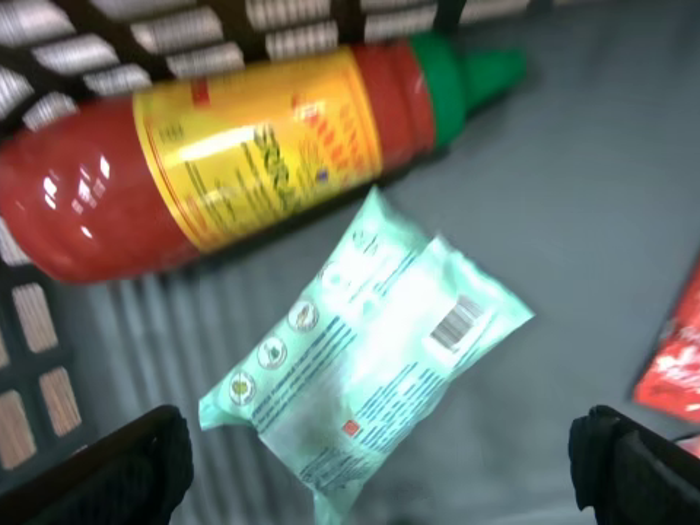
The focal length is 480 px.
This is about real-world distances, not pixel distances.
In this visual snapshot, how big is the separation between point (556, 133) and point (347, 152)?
99 mm

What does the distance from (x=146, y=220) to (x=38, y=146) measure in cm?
3.9

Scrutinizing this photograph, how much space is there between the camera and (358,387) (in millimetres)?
198

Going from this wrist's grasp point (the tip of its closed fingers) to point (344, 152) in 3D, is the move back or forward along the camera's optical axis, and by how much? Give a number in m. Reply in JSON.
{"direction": "forward", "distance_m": 0.067}

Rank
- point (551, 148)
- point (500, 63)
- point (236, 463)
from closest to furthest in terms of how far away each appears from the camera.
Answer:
point (500, 63) → point (551, 148) → point (236, 463)

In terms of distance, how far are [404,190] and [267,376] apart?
100 millimetres

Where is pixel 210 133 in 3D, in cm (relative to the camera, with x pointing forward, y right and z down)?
(15.1, -4.3, -4.0)

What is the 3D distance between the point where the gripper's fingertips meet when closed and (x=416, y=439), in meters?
0.133

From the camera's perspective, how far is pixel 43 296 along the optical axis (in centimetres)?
20.9

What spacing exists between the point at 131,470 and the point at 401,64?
140 mm

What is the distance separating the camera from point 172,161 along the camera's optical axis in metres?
0.150

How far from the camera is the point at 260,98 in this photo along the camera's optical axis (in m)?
0.154

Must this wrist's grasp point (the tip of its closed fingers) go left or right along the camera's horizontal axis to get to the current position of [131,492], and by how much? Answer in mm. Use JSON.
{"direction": "left", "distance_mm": 42}

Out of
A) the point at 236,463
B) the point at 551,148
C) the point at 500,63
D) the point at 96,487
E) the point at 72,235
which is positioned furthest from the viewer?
the point at 236,463

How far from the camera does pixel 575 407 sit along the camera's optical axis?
0.209m

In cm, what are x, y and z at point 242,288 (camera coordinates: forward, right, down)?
(21.7, -4.7, 1.1)

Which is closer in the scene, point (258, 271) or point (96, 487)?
point (96, 487)

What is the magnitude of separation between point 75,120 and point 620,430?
16.9cm

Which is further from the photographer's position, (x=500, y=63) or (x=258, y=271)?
(x=258, y=271)

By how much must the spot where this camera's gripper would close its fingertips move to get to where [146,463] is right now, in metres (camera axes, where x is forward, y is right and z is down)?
(-0.013, -0.041, 0.000)

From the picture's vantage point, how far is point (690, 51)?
0.190 metres

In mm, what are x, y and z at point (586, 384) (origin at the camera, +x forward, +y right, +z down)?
(207, 108, 56)

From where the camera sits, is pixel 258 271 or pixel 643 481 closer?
pixel 643 481

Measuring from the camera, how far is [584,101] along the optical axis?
0.196 meters

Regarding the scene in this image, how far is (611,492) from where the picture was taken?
80 mm

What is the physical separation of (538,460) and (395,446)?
69 millimetres

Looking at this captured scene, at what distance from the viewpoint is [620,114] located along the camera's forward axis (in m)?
0.195
